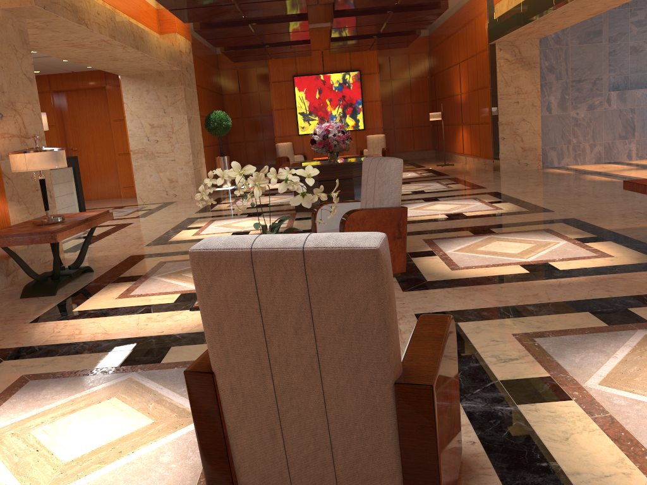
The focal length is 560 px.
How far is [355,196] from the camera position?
8.47 metres

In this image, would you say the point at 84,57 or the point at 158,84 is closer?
the point at 84,57

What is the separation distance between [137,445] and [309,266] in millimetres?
1444

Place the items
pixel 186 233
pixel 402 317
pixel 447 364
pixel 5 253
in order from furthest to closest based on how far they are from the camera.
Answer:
pixel 186 233 → pixel 5 253 → pixel 402 317 → pixel 447 364

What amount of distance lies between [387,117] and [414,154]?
61.0 inches

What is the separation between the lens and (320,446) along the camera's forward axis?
1583 mm

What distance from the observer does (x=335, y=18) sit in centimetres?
1055

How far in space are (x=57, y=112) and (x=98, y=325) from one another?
35.9ft

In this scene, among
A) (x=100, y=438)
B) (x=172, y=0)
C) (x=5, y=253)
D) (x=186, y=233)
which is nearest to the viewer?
(x=100, y=438)

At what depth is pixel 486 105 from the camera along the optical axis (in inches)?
496

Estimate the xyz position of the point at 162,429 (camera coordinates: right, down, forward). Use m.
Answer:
(-0.71, 0.92, 2.46)

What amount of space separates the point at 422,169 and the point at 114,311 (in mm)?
11306

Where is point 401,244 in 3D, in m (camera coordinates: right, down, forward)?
(0.63, 0.20, 4.50)

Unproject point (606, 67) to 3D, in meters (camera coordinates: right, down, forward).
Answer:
(6.05, -3.27, 11.97)

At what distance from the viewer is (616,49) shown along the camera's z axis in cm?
1216

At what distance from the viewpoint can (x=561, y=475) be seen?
191 centimetres

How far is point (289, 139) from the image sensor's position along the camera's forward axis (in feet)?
54.7

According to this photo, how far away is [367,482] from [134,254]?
5412mm

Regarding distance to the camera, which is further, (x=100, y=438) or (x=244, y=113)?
(x=244, y=113)

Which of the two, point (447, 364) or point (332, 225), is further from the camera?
point (332, 225)

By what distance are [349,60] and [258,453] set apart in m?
15.7

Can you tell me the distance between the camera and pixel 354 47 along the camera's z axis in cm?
1461

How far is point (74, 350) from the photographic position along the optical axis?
11.6 ft
